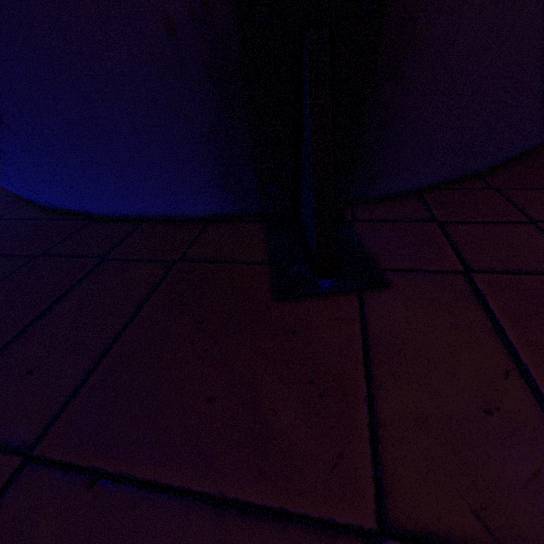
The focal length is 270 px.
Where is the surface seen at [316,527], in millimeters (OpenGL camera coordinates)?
(92, -527, -561)

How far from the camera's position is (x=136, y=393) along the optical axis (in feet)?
2.75

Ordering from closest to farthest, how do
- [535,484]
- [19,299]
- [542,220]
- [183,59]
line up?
1. [535,484]
2. [183,59]
3. [19,299]
4. [542,220]

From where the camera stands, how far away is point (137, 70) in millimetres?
1052

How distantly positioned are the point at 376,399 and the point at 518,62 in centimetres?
162

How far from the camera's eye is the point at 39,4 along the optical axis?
0.93 meters

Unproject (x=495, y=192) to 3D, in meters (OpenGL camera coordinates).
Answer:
(1.38, 0.49, -1.68)

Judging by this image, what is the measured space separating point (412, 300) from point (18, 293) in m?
1.77

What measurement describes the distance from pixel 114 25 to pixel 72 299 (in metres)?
1.08

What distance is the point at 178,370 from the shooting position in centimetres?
89

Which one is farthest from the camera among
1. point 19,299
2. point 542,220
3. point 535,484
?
point 542,220

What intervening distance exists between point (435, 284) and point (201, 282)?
99 centimetres

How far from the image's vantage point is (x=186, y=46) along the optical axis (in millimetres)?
992

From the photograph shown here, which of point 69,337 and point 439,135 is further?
point 439,135

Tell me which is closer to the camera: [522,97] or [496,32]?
[496,32]

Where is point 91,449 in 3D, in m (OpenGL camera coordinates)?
(-0.48, -0.47, -0.72)

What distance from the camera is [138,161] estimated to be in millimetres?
1394

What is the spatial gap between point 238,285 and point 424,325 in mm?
735

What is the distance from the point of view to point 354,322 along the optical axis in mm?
976

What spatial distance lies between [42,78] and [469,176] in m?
2.45

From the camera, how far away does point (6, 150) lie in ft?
5.13

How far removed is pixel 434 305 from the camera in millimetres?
1005

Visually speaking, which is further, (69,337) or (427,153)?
(427,153)
